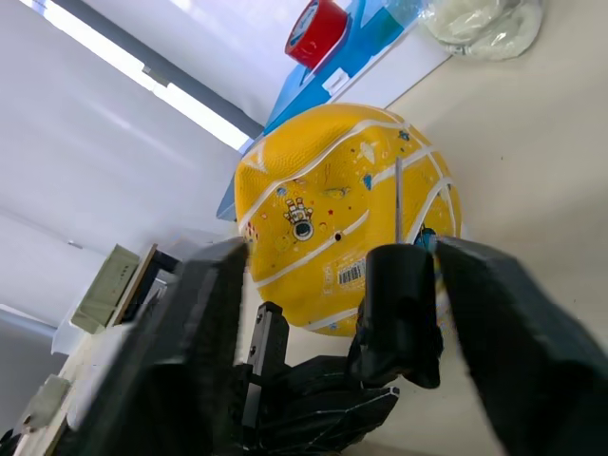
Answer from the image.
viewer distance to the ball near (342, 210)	0.276 m
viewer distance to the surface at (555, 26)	0.314 m
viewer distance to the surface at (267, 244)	0.290 m
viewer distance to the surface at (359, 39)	0.455 m
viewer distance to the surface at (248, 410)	0.179 m
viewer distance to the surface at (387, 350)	0.088 m
